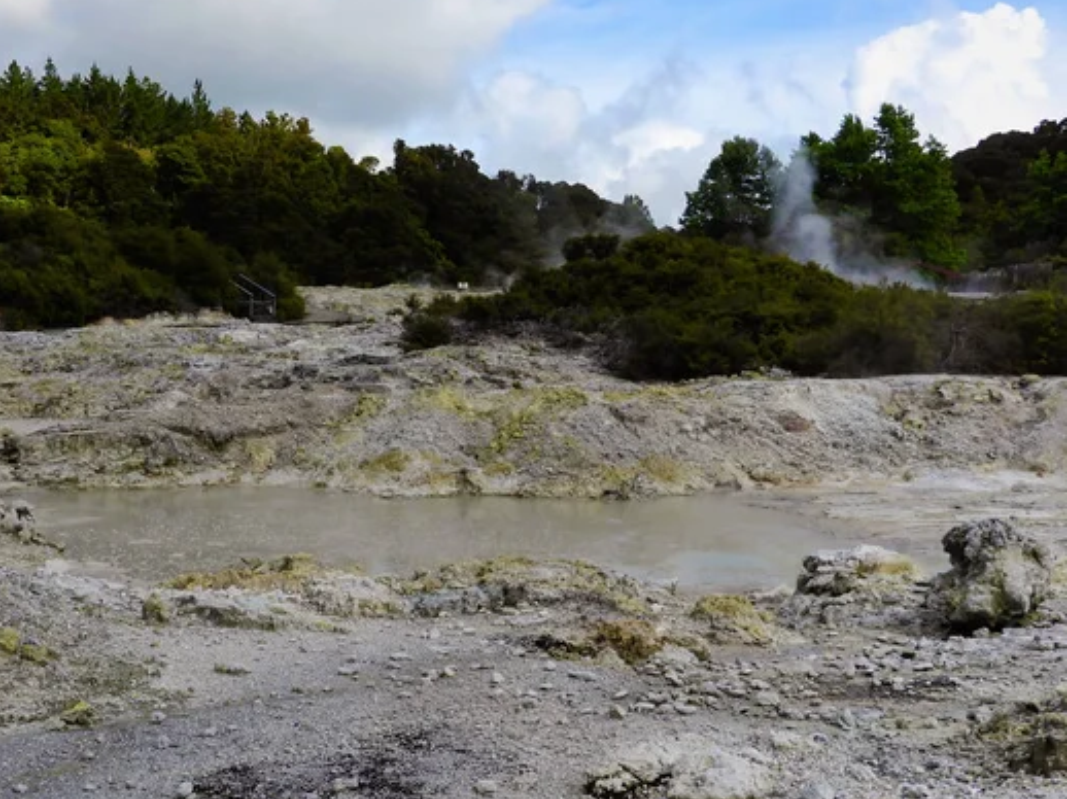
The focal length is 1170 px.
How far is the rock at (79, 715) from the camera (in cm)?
667.6
